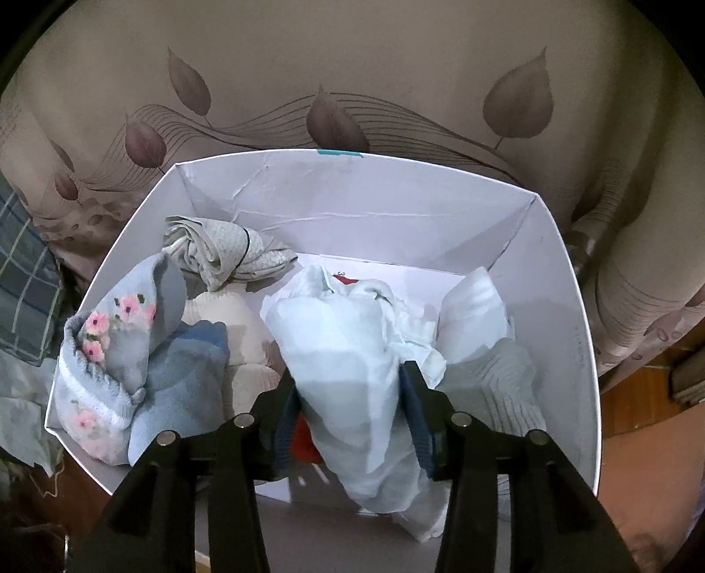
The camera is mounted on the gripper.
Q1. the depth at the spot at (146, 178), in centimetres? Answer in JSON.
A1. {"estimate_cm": 32.0}

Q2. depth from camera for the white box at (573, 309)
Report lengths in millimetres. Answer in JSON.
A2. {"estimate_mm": 121}

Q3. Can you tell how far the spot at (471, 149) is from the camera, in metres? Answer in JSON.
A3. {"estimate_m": 0.213}

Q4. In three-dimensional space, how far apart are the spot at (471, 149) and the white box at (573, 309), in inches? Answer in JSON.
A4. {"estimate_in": 6.9}

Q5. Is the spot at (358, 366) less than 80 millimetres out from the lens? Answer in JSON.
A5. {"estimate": false}

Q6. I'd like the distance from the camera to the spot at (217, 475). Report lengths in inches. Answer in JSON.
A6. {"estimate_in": 2.1}

